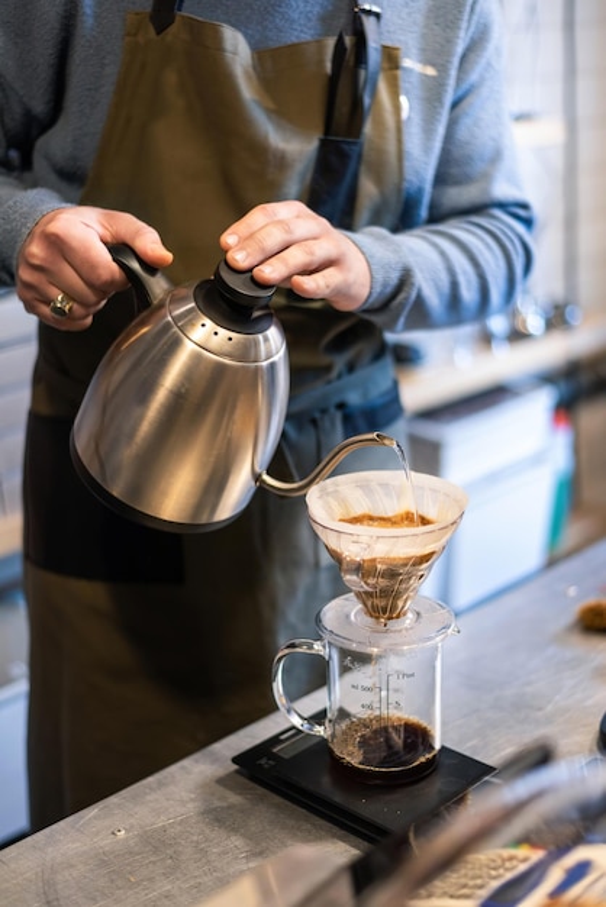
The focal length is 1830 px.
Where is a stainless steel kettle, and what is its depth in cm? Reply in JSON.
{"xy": [190, 404], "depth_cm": 130.5}
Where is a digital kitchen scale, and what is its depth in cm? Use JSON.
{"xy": [348, 794], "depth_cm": 130.4}
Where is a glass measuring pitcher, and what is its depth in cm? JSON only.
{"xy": [376, 687], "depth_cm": 133.1}
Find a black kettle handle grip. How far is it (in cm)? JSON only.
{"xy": [139, 274], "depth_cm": 136.0}
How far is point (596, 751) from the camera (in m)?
1.367
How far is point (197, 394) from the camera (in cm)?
130.3
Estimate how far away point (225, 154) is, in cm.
156.6
